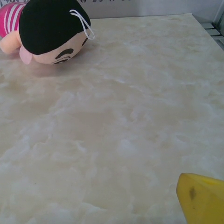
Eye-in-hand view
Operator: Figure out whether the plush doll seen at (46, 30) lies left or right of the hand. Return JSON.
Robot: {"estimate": "left"}
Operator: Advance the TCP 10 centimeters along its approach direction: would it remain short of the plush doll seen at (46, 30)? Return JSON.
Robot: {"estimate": true}
